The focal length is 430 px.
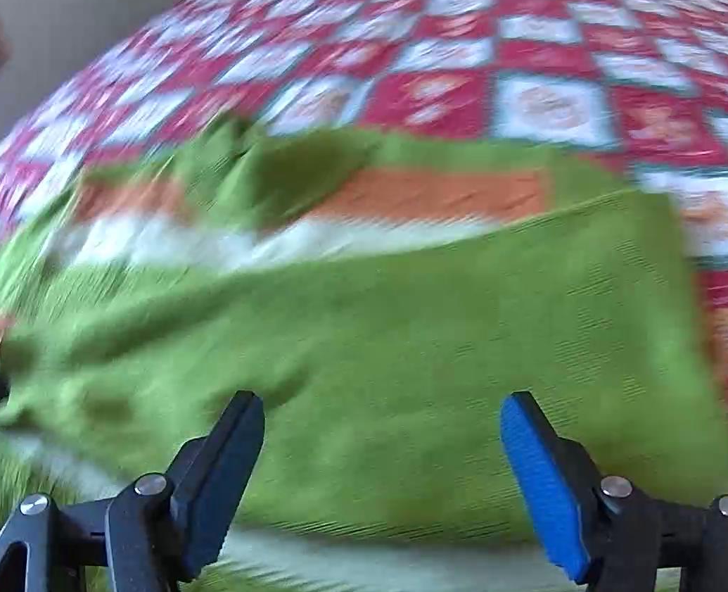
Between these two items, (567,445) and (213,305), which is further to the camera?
(213,305)

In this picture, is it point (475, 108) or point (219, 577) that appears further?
point (475, 108)

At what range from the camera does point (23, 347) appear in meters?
0.19

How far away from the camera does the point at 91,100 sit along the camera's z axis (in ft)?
1.66

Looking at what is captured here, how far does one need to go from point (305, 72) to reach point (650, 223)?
0.33 m

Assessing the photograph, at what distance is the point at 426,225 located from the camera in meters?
0.21

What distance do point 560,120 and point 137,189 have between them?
12.03 inches

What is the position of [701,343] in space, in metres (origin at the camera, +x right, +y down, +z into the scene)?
(0.130, 0.019, 0.129)

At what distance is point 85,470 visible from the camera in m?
0.15

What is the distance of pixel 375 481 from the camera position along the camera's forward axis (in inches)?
4.90

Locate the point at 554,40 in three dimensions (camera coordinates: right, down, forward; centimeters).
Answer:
(18.9, -25.5, 34.6)

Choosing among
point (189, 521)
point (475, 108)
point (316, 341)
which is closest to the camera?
point (189, 521)

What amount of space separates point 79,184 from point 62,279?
116mm

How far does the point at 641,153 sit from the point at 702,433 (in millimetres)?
197

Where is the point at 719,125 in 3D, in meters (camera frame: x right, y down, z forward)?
(0.283, -0.134, 0.237)

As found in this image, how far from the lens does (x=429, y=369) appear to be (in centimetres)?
14.9

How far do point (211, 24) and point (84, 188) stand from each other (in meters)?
0.49

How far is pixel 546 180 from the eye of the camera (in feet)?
0.68

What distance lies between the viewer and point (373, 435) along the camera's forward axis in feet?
0.44

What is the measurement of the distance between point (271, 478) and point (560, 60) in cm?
38.4

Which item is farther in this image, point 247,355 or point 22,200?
point 22,200

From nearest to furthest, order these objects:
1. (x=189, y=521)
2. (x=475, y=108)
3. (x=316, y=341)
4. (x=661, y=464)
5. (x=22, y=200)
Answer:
(x=189, y=521)
(x=661, y=464)
(x=316, y=341)
(x=475, y=108)
(x=22, y=200)

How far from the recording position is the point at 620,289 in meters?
0.15
